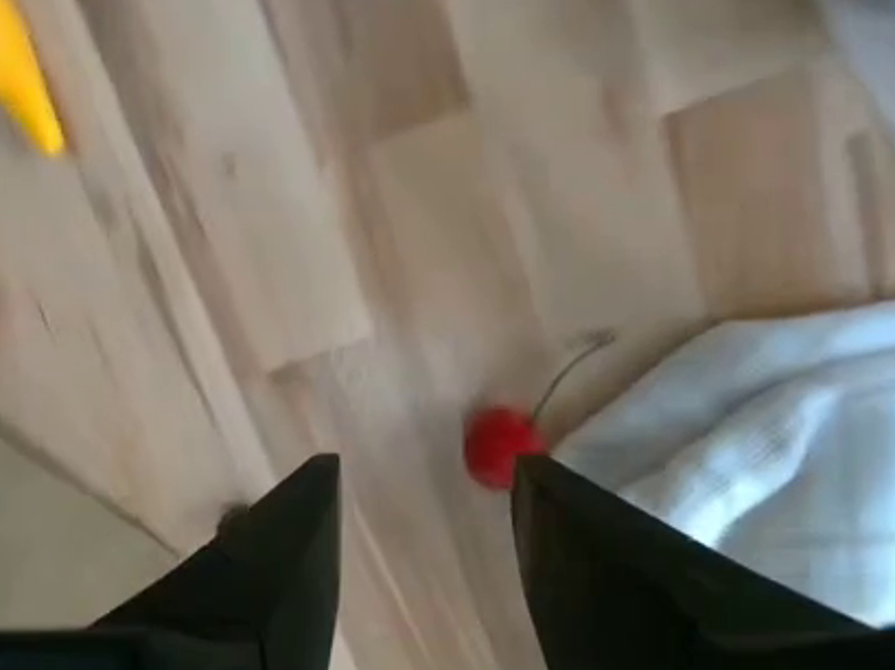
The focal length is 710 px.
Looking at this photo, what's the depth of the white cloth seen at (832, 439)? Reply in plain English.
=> The camera sees the white cloth seen at (832, 439) at a depth of 6.9 inches.
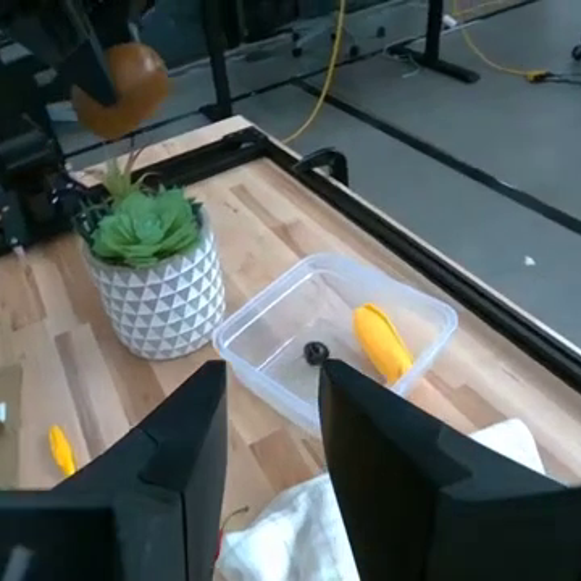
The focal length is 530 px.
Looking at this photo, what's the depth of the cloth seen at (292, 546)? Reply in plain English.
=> The camera sees the cloth seen at (292, 546) at a depth of 14.6 inches.
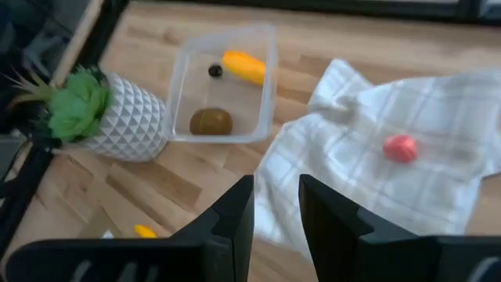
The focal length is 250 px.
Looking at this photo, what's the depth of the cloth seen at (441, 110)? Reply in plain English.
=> The camera sees the cloth seen at (441, 110) at a depth of 10.1 inches.
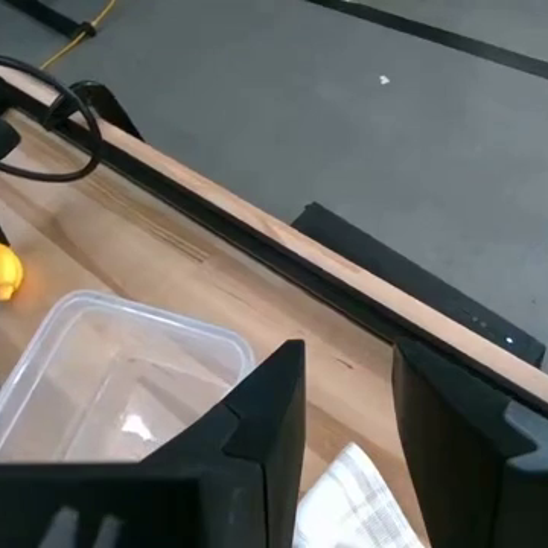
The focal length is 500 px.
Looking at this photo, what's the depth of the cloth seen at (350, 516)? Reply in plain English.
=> The camera sees the cloth seen at (350, 516) at a depth of 12.0 inches.
